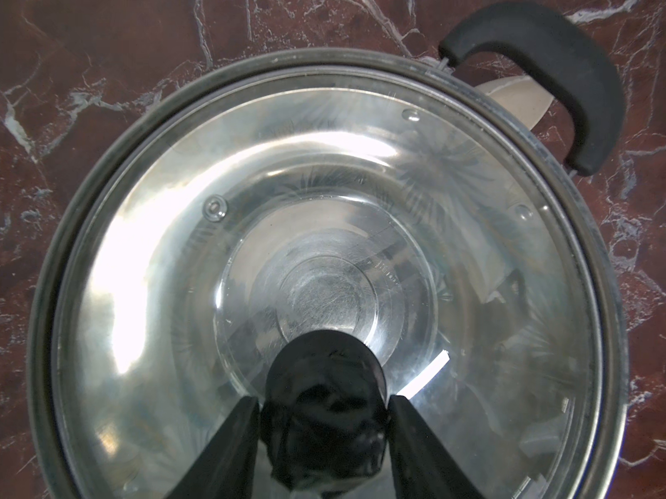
Give me the range from the camera to the point at (31, 464). (in mm) Format: JSON
=> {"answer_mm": 233}
Distance of the point at (54, 101) relative to the point at (107, 225) in mm? Format: JSON
=> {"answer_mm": 200}
distance camera the point at (639, 38)
(in mm) Format: JSON
=> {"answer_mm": 249}
How far apart are the point at (278, 423) and the point at (530, 46) in real space, point to point in mm? Format: JSON
=> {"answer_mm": 164}
Tell me if the point at (278, 423) is beyond 200 mm from the camera. Format: JSON
=> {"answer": false}
